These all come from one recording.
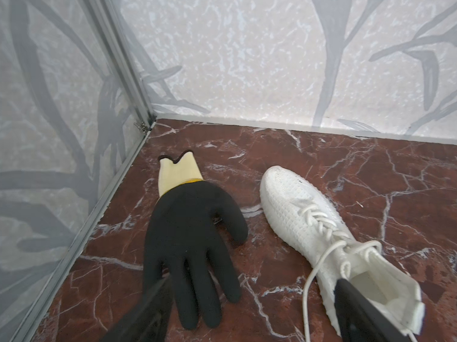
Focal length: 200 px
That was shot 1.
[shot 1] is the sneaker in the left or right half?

right

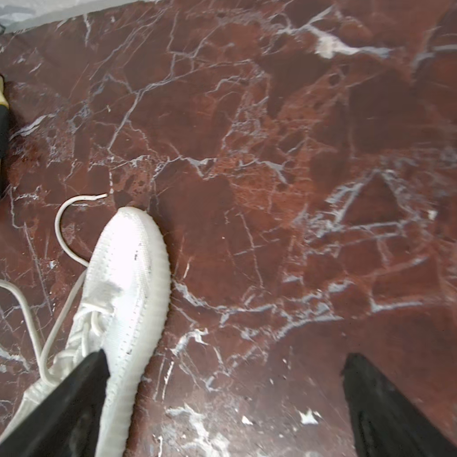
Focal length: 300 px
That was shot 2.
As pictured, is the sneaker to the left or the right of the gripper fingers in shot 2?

left

